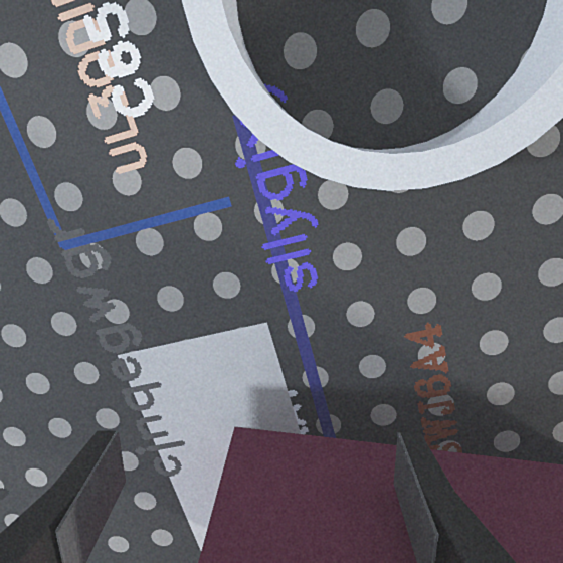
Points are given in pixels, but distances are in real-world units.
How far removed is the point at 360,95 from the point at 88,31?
0.07m

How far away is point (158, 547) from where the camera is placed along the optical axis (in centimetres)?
17.2

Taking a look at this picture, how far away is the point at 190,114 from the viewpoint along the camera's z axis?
0.12 metres

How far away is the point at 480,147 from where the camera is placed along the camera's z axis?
0.307ft

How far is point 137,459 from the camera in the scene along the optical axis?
0.520ft

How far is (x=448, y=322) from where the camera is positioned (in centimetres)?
13.3

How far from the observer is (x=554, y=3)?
0.331ft

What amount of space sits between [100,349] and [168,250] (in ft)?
0.14

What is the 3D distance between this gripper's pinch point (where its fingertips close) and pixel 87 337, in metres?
0.07

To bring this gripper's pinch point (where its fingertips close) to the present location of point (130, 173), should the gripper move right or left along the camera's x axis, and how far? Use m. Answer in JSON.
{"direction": "left", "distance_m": 0.037}

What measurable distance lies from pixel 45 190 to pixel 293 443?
0.364 ft

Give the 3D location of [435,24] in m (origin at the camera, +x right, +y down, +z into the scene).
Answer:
(0.038, -0.064, 0.108)

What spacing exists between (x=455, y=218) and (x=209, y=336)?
0.08 m

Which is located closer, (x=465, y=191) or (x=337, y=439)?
(x=465, y=191)

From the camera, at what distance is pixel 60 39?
115 mm

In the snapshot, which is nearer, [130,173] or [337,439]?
[130,173]

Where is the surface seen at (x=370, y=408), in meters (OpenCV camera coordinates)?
(0.030, 0.042, 0.145)

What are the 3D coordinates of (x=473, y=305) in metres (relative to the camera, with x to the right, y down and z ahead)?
(0.058, 0.007, 0.131)

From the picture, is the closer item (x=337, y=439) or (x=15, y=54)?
(x=15, y=54)

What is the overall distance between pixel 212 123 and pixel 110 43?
0.108ft

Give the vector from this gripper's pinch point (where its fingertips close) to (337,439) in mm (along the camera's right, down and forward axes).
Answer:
(26, 4, 24)

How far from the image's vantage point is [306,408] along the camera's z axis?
0.15m

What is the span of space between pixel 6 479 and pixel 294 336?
4.99 inches

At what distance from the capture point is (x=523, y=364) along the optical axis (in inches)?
5.34
